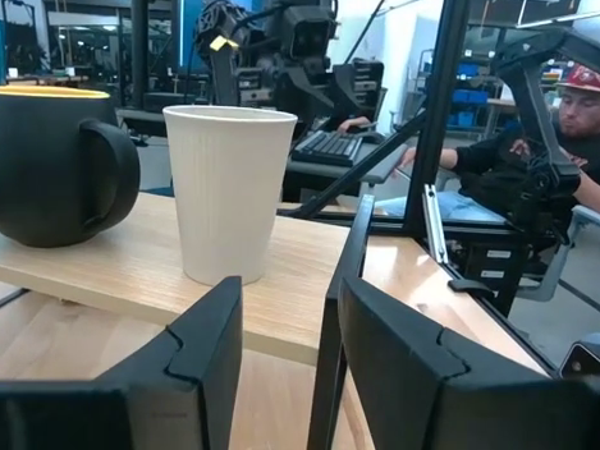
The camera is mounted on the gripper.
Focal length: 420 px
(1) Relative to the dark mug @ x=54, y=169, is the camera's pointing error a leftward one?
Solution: no
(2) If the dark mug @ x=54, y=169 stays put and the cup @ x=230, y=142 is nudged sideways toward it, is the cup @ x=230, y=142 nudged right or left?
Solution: left
